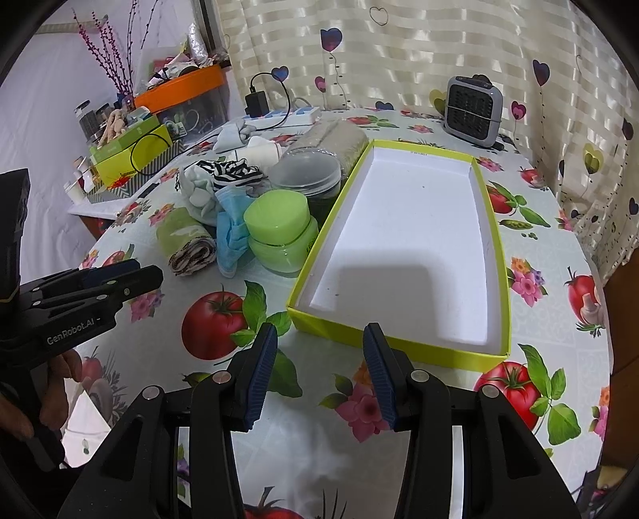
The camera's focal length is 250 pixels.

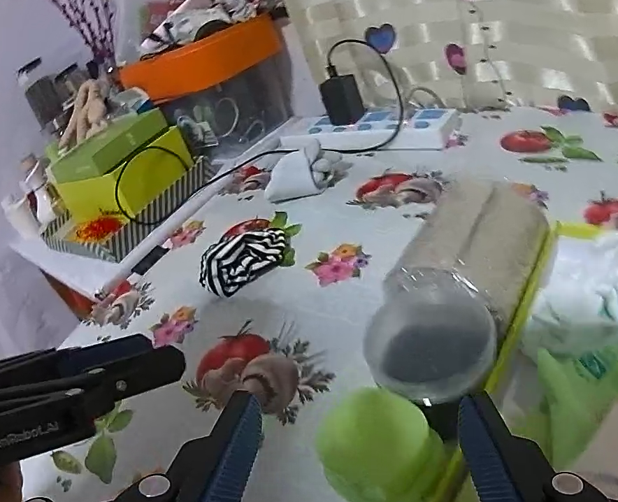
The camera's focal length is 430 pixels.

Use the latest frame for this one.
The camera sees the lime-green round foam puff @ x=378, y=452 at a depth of 17 centimetres.
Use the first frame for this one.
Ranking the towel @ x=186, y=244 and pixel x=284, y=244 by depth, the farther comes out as the towel @ x=186, y=244.
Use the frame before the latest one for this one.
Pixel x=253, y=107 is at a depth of 50 centimetres.
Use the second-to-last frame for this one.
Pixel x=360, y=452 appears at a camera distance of 12 centimetres.
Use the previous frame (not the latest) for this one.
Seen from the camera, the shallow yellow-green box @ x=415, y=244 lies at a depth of 22 centimetres.
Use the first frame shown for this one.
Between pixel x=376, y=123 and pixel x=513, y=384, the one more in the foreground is pixel x=513, y=384.
